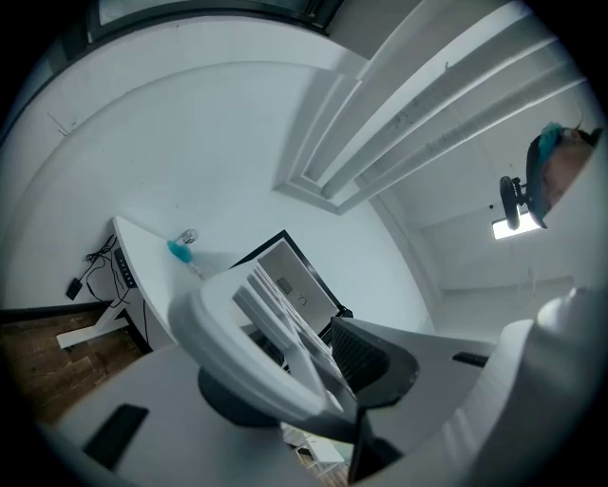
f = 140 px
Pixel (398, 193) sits 188.3 cm from the camera.
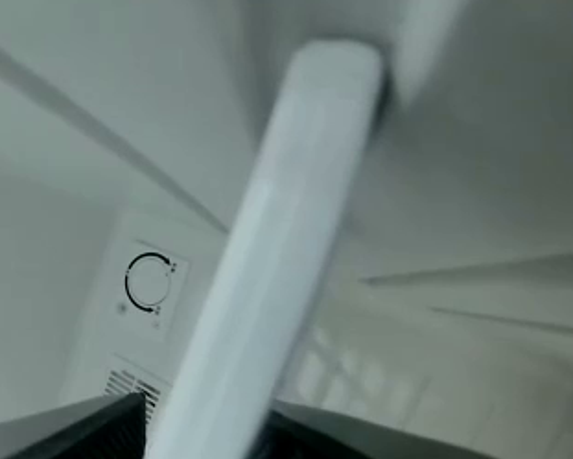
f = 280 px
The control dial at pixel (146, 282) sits 17.7 cm from the camera.
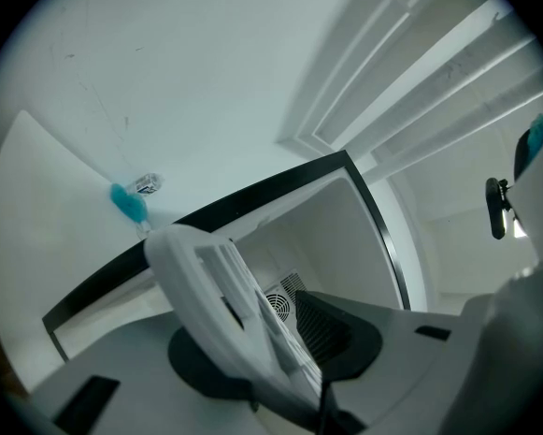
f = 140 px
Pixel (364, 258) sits 16.6 cm from the camera.
